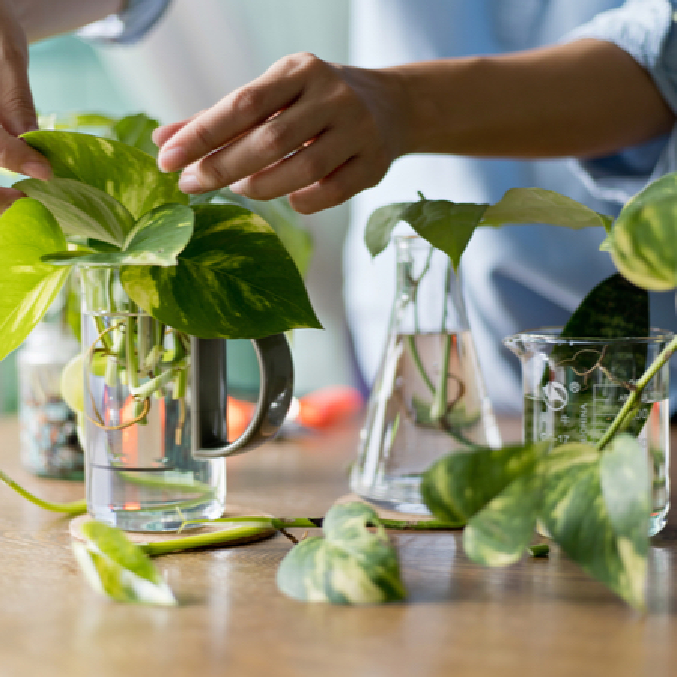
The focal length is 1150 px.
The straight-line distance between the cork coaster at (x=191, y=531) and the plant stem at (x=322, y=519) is 6.5 cm.
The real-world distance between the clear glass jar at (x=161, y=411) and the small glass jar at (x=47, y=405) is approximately 18.4 cm.
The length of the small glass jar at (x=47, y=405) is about 9.7 cm.
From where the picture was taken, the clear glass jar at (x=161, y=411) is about 55.3 cm away.
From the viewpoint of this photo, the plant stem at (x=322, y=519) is 56.5 cm away.
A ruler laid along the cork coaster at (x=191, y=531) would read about 10.2 cm.
